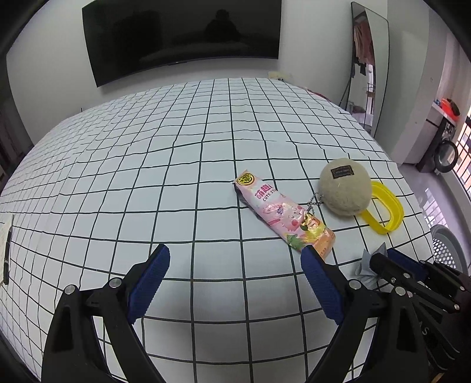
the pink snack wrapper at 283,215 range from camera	16.7 centimeters
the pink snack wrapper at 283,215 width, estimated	3.4 centimeters
